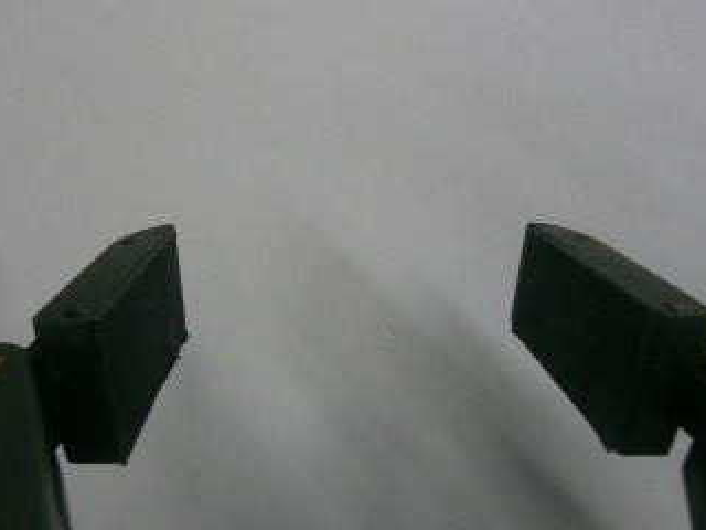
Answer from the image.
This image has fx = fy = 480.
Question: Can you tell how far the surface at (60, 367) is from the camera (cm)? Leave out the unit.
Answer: 6.5

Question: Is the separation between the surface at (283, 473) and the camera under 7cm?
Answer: no

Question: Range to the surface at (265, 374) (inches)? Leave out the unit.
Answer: 5.2

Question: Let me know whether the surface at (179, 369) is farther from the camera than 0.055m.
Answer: yes

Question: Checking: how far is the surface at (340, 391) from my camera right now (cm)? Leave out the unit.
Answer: 12.7

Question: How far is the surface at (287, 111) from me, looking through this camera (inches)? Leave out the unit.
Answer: 6.8

